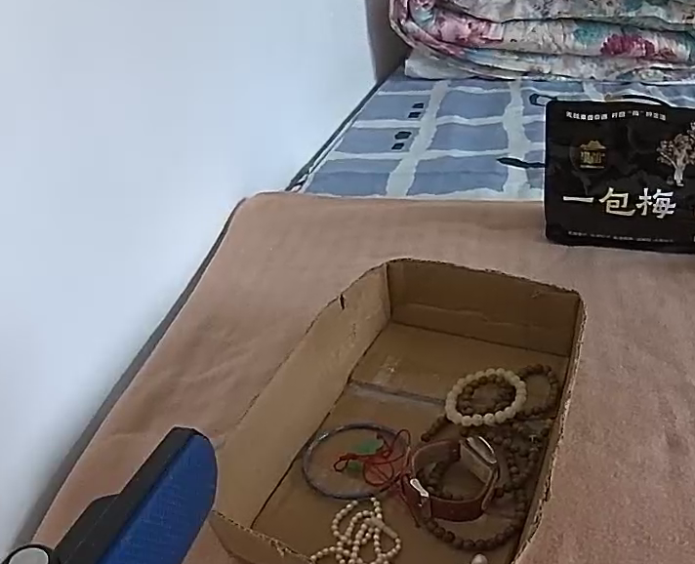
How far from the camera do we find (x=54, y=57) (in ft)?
1.297

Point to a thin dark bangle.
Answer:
[347,460]

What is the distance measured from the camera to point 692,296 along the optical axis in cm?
48.1

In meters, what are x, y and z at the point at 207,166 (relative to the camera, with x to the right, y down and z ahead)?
(-0.153, -0.122, 0.632)

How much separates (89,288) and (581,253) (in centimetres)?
45.6

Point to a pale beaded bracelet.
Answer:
(490, 396)

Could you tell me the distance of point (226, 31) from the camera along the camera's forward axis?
636mm

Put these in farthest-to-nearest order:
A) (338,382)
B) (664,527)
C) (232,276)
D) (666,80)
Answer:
(666,80)
(232,276)
(338,382)
(664,527)

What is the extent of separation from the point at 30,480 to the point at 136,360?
160 millimetres

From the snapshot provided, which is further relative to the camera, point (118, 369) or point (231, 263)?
point (231, 263)

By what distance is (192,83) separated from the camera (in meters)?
0.587

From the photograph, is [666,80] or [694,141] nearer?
[694,141]

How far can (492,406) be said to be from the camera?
39.3cm

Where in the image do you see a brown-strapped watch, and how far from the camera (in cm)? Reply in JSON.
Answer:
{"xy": [461, 477], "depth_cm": 36.1}

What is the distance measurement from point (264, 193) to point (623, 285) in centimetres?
41.6

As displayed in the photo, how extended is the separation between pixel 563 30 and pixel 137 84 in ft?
2.972

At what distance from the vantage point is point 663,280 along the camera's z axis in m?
0.508

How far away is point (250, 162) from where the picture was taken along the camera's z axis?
0.730m

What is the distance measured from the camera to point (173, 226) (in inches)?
22.83

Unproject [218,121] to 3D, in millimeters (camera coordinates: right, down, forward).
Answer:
(-148, -175, 645)

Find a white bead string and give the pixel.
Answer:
[358, 538]
